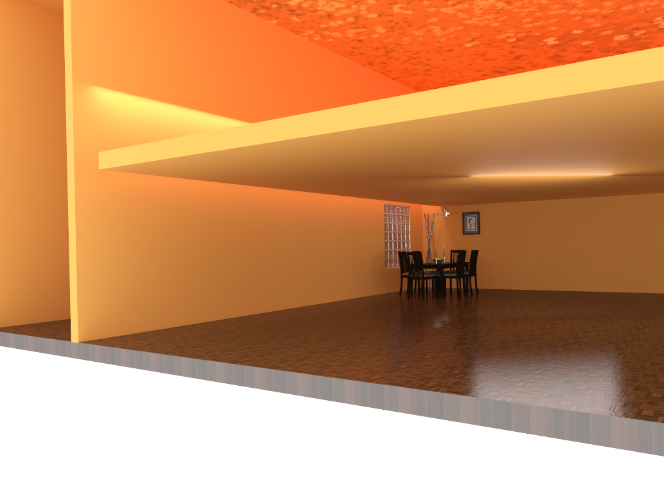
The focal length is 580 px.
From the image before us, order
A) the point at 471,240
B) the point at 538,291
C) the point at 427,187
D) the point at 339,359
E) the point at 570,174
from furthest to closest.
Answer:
1. the point at 471,240
2. the point at 538,291
3. the point at 427,187
4. the point at 570,174
5. the point at 339,359

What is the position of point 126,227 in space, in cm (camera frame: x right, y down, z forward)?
(-225, -23, 631)

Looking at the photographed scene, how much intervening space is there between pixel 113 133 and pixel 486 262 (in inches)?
308

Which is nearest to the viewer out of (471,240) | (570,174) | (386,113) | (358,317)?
(386,113)

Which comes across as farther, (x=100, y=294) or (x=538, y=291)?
(x=538, y=291)

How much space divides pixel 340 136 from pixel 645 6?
6.36 metres

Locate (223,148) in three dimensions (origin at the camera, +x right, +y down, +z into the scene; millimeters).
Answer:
(-871, -804, 4612)

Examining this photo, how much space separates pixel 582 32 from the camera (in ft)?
29.6

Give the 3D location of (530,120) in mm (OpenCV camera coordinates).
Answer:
(1292, -837, 3738)

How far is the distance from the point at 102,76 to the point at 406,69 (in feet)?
20.4

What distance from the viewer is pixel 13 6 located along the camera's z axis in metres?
7.33

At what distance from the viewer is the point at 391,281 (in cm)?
1123

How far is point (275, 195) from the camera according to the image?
27.5 ft

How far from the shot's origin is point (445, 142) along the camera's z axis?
451 cm

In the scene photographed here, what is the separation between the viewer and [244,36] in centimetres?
789

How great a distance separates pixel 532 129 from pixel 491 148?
801mm

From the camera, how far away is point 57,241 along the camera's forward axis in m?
7.75

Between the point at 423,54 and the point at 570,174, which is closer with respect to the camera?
the point at 570,174

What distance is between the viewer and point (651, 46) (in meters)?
9.73

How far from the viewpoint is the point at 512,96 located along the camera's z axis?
3290 millimetres

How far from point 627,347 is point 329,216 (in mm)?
5439

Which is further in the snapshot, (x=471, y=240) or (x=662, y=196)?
(x=471, y=240)

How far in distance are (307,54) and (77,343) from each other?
18.4 feet
